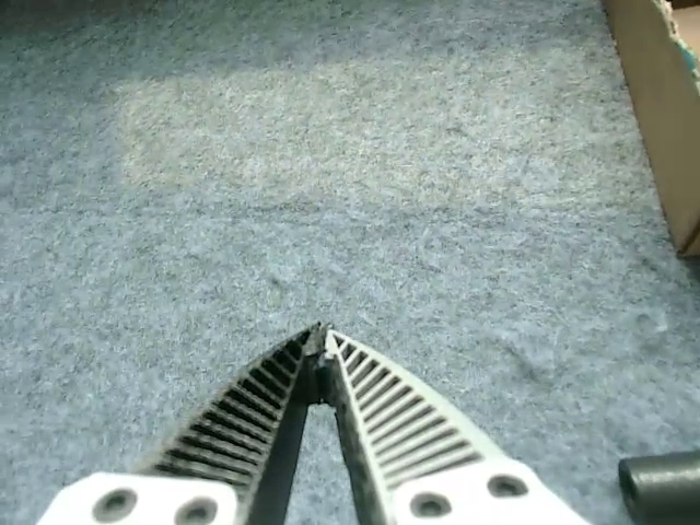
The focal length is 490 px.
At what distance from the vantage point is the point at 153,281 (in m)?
0.234

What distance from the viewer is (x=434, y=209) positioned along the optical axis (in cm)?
21.0

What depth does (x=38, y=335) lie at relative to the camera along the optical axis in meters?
0.237

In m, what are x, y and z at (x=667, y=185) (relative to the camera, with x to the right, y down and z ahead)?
(0.113, -0.027, 0.176)

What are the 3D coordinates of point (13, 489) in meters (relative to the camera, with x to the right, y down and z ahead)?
(-0.138, 0.093, 0.200)

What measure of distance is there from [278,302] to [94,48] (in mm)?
270

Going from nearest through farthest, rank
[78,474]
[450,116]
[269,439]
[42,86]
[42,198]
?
[269,439] → [78,474] → [450,116] → [42,198] → [42,86]

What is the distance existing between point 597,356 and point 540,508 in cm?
11.0

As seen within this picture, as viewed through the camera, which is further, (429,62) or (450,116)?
(429,62)

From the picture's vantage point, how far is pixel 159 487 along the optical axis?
0.074 metres

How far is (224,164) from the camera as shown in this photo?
259mm

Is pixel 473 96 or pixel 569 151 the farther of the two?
pixel 473 96

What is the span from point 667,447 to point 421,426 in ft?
0.334

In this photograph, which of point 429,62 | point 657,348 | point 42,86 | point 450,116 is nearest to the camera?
point 657,348

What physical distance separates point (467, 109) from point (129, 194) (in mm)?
182

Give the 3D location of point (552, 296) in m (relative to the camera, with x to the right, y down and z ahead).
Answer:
(0.073, 0.013, 0.179)

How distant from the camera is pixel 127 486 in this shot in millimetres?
74

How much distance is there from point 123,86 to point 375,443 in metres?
0.312

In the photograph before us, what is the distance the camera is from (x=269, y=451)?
88mm

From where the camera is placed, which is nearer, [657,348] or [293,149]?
[657,348]

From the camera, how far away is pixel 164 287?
0.230 m

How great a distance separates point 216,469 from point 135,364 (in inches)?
5.84

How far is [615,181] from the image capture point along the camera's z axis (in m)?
0.194
